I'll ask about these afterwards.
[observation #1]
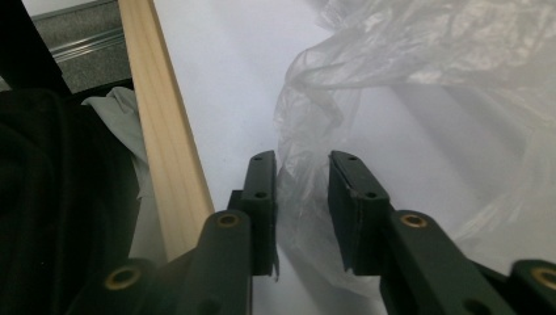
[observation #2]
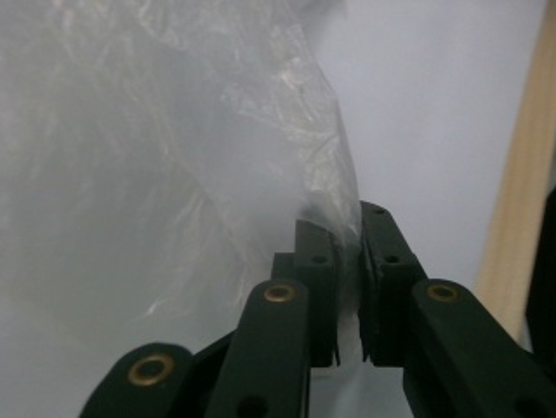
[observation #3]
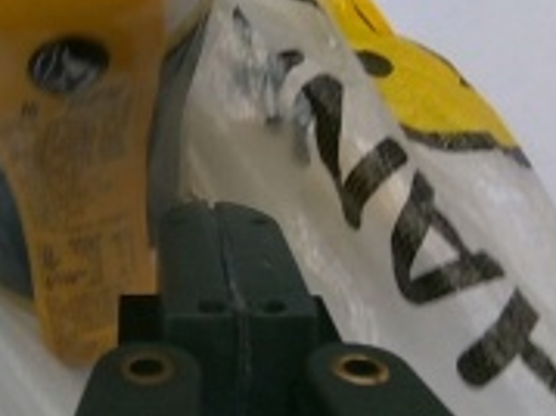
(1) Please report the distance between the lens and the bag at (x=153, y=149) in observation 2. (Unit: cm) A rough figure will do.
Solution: The bag at (x=153, y=149) in observation 2 has a depth from the camera of 14 centimeters.
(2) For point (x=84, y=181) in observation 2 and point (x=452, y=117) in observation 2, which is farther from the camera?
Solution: Looking at point (x=84, y=181) in observation 2 and point (x=452, y=117) in observation 2, the one further back is point (x=452, y=117) in observation 2.
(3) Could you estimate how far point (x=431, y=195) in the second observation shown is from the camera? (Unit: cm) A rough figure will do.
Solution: Point (x=431, y=195) in the second observation shown is at a depth of 14 centimeters.
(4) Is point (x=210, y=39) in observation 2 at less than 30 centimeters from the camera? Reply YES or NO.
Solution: YES
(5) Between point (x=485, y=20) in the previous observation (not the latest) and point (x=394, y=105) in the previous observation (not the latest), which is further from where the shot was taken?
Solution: Given point (x=394, y=105) in the previous observation (not the latest) and point (x=485, y=20) in the previous observation (not the latest), the farther one from the lens is point (x=485, y=20) in the previous observation (not the latest).
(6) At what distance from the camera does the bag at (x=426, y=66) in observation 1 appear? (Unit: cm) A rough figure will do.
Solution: The range from the camera to the bag at (x=426, y=66) in observation 1 is 14 centimeters.
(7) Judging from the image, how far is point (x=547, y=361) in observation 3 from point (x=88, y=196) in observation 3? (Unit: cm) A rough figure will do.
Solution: In the real scene, point (x=547, y=361) in observation 3 and point (x=88, y=196) in observation 3 are separated by 15 centimeters, point to point.
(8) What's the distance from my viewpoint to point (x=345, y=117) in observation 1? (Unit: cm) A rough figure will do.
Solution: The distance from the camera to point (x=345, y=117) in observation 1 is 13 centimeters.
